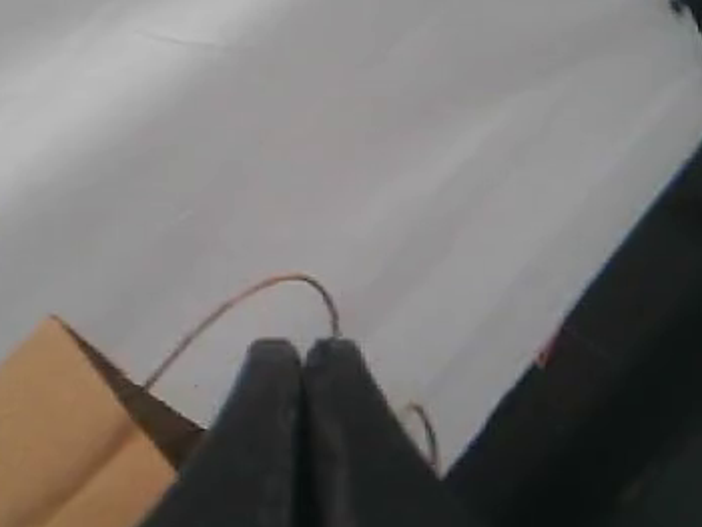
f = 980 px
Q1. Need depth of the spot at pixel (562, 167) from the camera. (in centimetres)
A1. roughly 120.1 cm

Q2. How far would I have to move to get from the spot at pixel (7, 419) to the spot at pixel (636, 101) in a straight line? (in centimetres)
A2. roughly 101.2 cm

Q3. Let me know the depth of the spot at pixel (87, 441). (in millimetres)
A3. roughly 371 mm

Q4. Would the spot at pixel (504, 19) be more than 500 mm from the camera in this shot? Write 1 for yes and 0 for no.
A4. 1

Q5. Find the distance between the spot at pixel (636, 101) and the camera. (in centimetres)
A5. roughly 123.3 cm

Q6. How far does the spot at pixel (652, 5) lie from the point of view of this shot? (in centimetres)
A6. roughly 119.2 cm

